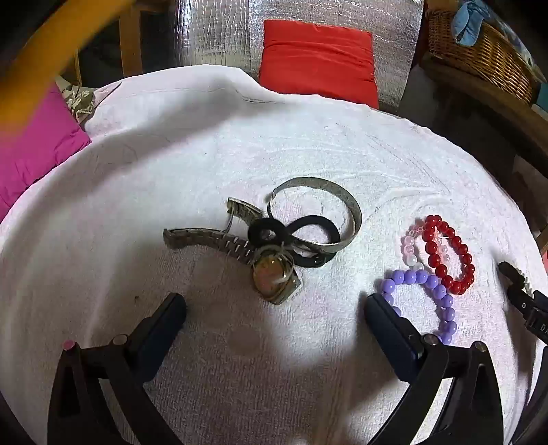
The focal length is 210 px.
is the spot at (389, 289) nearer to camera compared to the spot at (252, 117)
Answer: Yes.
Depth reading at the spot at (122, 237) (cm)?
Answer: The spot at (122, 237) lies at roughly 12.9 centimetres from the camera.
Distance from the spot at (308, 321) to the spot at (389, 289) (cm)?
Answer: distance from the spot at (389, 289) to the spot at (308, 321) is roughly 5.2 centimetres
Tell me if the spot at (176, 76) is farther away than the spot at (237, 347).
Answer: Yes.
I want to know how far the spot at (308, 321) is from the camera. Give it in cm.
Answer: The camera is separated from the spot at (308, 321) by 10.1 centimetres.
